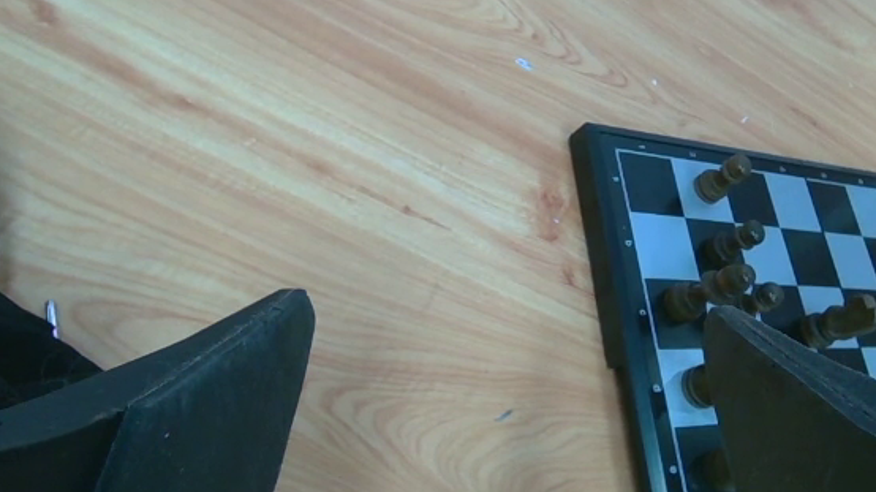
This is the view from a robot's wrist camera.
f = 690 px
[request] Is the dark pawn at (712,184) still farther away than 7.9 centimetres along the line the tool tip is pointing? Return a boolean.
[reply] true
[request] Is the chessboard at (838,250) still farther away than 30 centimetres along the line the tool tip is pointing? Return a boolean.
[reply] false
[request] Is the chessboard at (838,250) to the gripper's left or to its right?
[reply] Confirmed: right.
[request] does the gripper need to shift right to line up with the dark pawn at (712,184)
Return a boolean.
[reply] true
